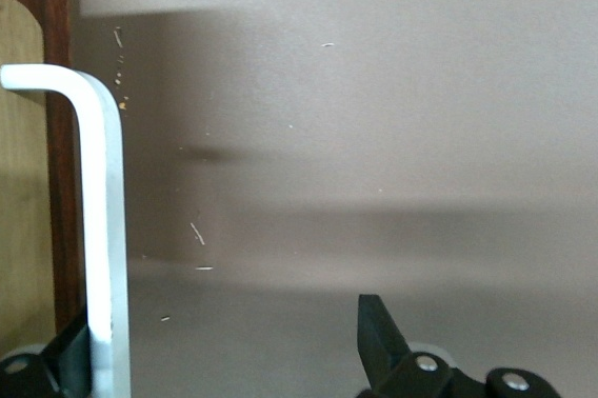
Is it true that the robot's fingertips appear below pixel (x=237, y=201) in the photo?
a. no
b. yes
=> b.
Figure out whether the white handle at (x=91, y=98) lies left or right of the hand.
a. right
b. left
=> b.
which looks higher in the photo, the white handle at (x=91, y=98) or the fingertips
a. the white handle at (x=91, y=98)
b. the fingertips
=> a.
